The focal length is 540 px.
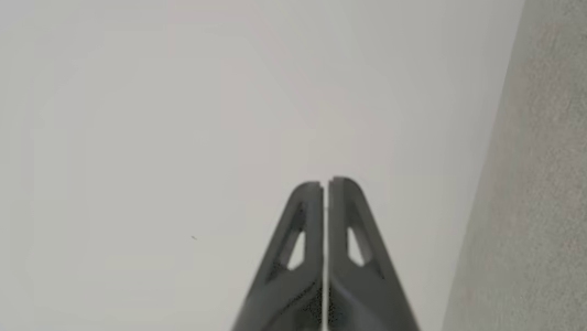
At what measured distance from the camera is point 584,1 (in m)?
0.271

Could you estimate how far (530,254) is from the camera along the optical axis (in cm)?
33.8

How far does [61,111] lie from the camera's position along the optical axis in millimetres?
573

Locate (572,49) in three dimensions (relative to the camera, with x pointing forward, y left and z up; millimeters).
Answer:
(283, -151, 62)

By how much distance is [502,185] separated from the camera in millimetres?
400

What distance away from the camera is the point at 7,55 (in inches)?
21.22

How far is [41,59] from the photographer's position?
54.2 centimetres

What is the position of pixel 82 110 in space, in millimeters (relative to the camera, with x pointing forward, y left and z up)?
(572, 219, 57)

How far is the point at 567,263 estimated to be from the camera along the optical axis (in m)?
0.285

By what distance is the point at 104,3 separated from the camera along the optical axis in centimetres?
51.4

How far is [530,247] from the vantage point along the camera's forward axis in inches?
13.31
